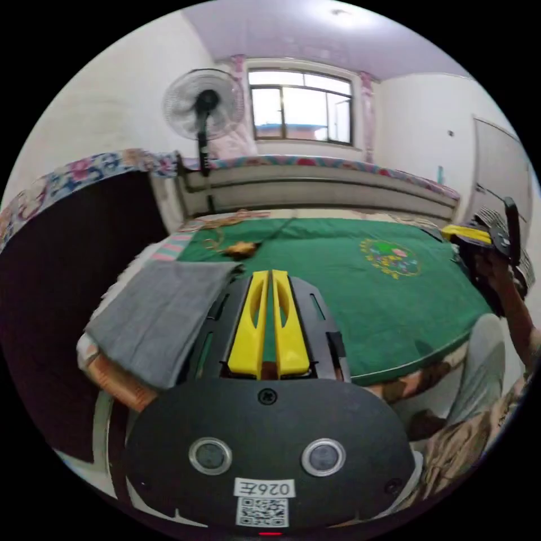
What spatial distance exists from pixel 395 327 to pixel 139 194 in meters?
1.379

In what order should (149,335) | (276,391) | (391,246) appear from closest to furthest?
(276,391) → (149,335) → (391,246)

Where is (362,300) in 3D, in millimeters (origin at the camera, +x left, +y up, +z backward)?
(-272, -76, -433)

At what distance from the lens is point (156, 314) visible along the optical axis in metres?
0.351

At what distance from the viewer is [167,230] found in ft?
3.404

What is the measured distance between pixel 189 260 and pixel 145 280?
22.6 centimetres

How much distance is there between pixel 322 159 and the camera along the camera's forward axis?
49.92 inches

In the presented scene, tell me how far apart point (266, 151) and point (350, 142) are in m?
2.382

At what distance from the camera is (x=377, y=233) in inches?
31.20

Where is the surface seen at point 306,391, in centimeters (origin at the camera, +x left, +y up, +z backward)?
(-1.2, -4.2, -4.7)

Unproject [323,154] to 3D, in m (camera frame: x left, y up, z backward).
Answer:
(-1.220, 2.886, -3.043)

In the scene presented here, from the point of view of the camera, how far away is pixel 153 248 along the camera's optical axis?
0.716m

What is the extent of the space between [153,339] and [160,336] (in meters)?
0.023

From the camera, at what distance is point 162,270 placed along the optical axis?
1.668 feet

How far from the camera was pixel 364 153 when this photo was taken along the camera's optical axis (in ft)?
9.923

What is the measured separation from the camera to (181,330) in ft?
1.054

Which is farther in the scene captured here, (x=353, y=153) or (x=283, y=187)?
(x=353, y=153)

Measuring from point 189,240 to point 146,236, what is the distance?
0.357m

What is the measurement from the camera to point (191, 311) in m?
0.365

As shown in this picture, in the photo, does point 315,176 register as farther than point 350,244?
Yes

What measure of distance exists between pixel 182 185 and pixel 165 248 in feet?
3.597

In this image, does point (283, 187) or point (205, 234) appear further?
point (283, 187)

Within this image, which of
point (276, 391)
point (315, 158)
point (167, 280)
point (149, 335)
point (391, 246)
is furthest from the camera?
point (315, 158)
